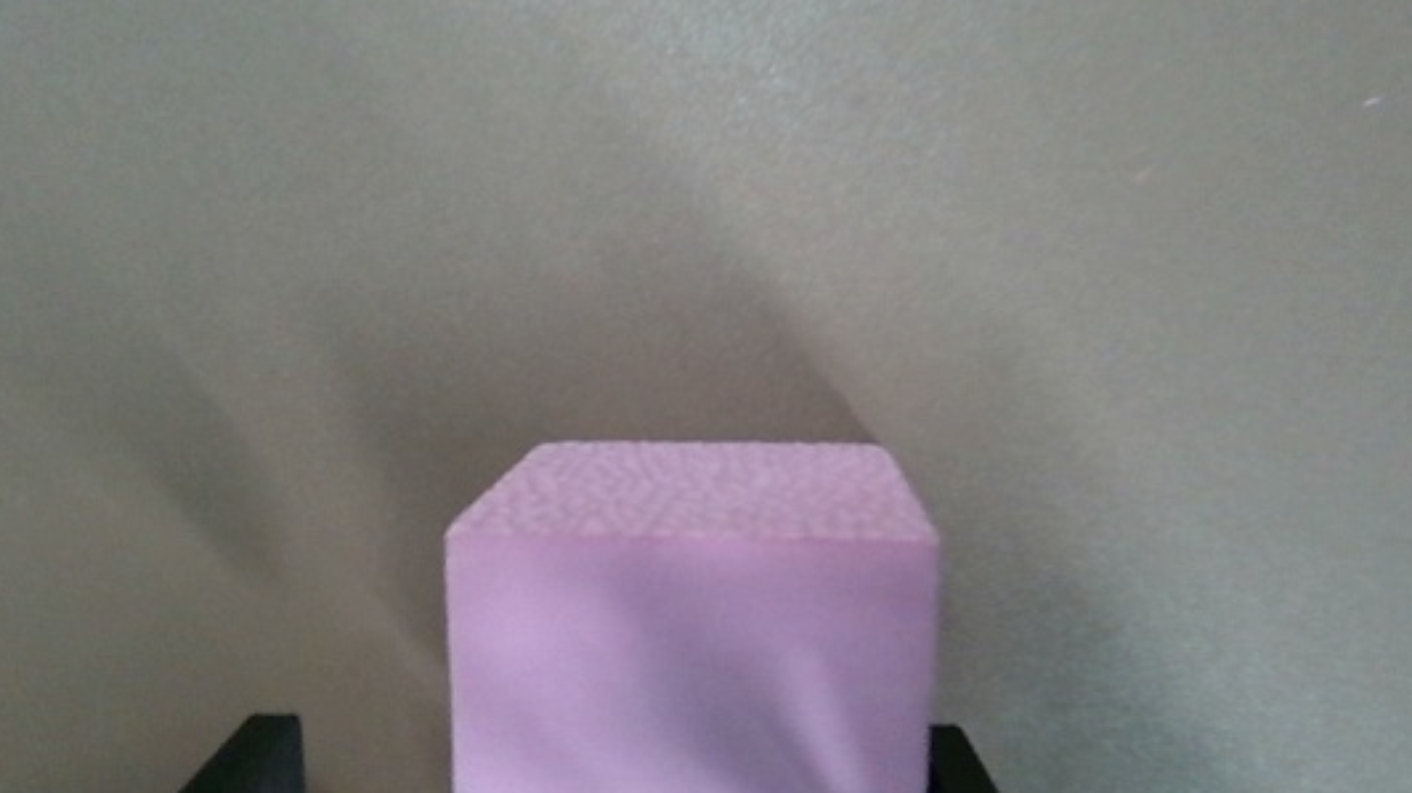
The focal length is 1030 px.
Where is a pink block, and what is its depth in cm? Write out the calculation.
Pixel: (696, 621)
Edge pixels: (455, 726), (924, 726)
Apparent size = 924 − 455 = 469 px
Real size ≈ 5.8 cm
Distance = focal length × real size / apparent size = 1030 × 5.8 / 469 = 12.7 cm
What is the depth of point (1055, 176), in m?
0.170
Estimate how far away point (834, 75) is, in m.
0.171
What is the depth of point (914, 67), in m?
0.170
